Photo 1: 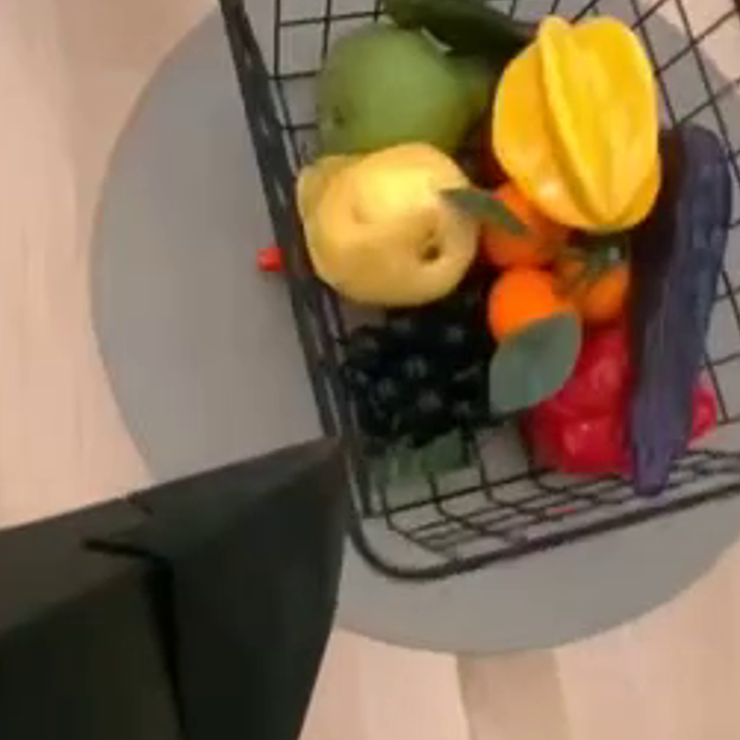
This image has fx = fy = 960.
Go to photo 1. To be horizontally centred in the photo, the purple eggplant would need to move left.
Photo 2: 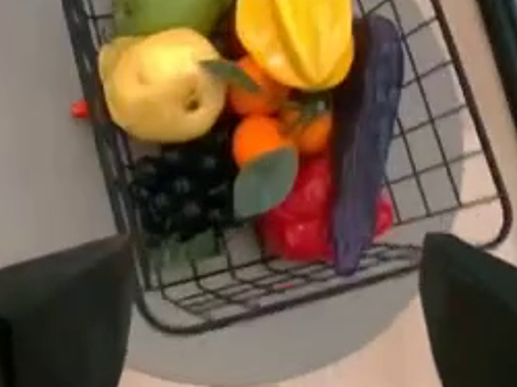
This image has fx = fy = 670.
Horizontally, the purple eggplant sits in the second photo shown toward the right.
